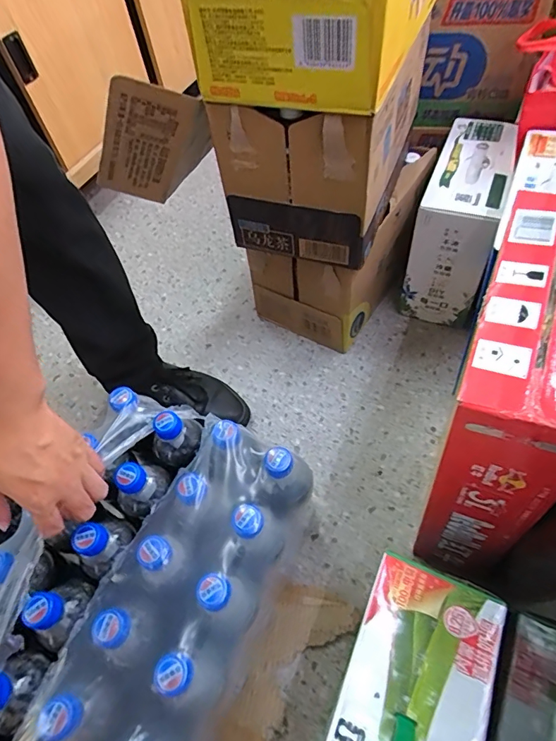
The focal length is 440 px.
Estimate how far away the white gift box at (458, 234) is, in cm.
83.0
